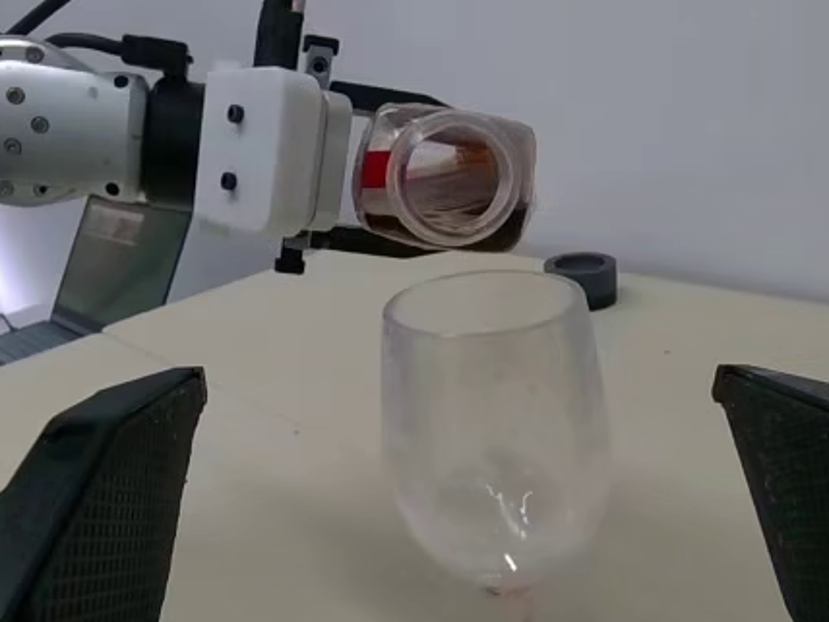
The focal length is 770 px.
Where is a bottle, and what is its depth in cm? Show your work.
Location: (442, 179)
Endpoints: (356, 165), (532, 193)
Span in pixels = √((532 - 356)² + (193 - 165)²) = 178 px
Physical span ≈ 6.0 cm
Depth = focal length × physical span / span in pixels = 770 × 6.0 / 178 = 26.0 cm
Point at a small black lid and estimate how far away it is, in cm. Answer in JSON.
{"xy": [593, 270], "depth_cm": 66.5}
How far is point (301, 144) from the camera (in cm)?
24.0
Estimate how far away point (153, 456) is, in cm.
8.3
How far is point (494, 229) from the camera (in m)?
0.26
